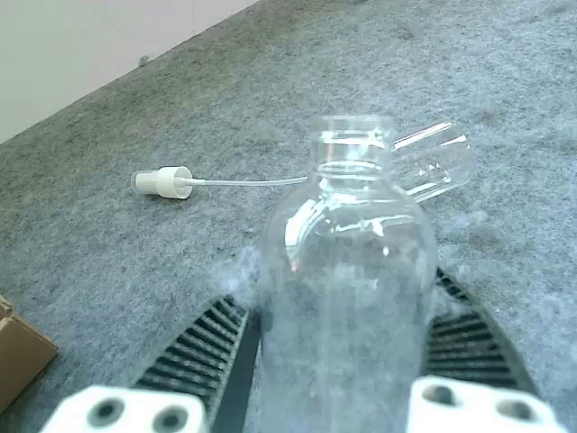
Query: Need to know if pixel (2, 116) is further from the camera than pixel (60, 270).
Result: yes
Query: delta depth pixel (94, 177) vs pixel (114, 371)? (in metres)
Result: 0.117 m
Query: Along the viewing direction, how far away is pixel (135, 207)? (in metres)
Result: 0.298 m
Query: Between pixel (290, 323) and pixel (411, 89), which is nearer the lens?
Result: pixel (290, 323)
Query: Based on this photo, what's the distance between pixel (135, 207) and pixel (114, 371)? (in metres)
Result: 0.123 m
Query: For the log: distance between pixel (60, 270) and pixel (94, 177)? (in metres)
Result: 0.091 m
